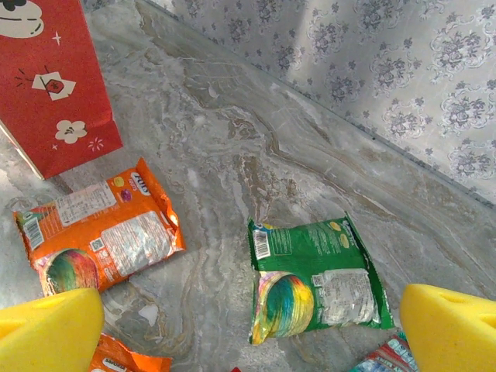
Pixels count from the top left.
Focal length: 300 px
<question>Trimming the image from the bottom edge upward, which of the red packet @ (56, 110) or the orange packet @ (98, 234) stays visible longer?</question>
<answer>The red packet.</answer>
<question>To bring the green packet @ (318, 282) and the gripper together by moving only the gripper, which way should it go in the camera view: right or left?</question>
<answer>Right.</answer>
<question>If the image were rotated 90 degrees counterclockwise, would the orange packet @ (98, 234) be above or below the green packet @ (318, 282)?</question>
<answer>Below.</answer>
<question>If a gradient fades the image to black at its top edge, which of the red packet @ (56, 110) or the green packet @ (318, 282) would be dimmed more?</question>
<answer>The red packet.</answer>
